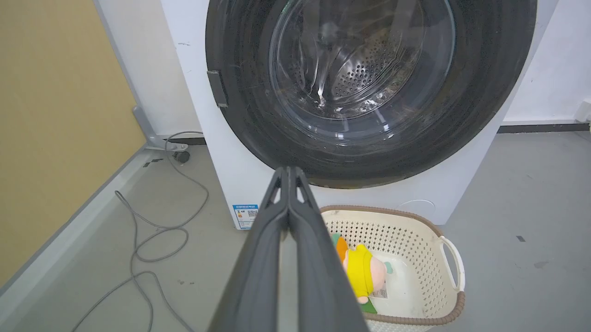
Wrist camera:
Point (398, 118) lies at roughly forty-six centimetres from the camera.
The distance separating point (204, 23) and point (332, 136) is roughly thirty-one centimetres.
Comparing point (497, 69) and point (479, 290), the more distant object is point (479, 290).
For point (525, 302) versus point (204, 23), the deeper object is point (525, 302).
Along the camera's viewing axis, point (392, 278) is fifty-six centimetres out.
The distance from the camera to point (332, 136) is forty-nine centimetres.
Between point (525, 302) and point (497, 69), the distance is fifty-five centimetres.
